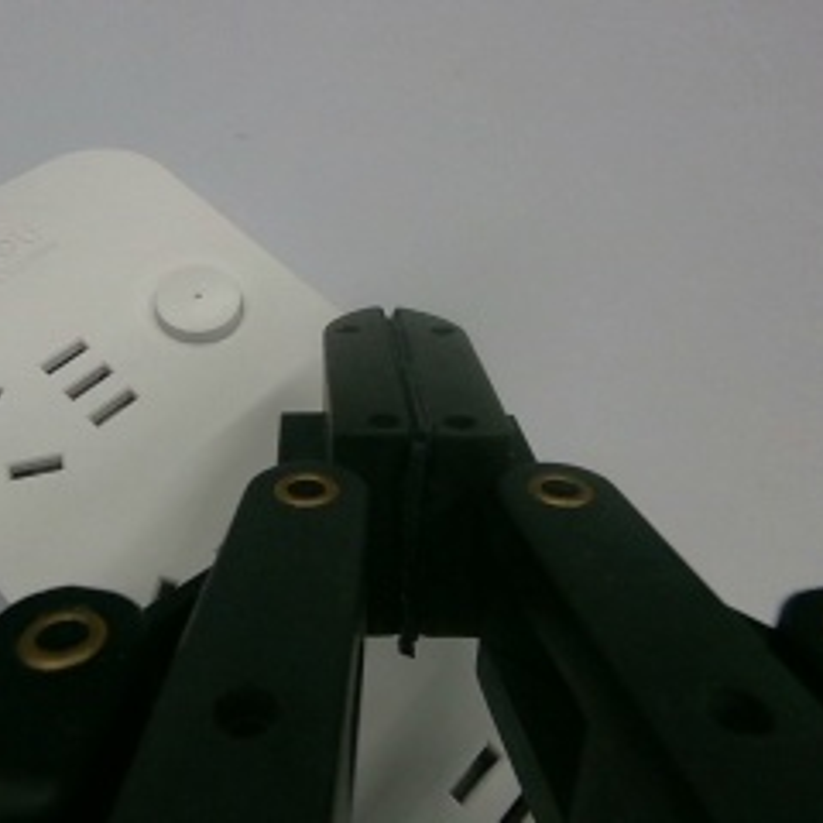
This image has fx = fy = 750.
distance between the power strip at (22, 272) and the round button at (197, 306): 31 mm
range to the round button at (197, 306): 123 mm
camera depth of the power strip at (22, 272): 126 mm
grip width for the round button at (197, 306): 14 mm
